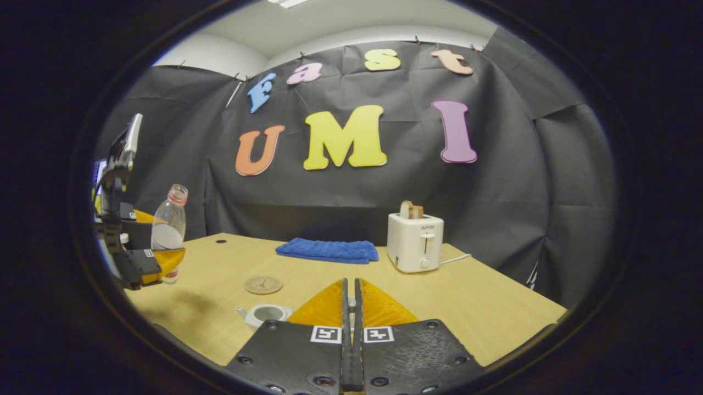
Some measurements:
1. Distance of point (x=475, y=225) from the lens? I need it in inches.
approximately 23 in
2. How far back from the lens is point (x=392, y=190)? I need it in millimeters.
approximately 680 mm
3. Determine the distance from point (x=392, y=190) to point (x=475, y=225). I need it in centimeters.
approximately 38 cm
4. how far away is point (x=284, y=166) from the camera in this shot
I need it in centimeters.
approximately 80 cm
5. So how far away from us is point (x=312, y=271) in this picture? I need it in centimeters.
approximately 49 cm
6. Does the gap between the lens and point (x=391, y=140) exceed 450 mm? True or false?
true
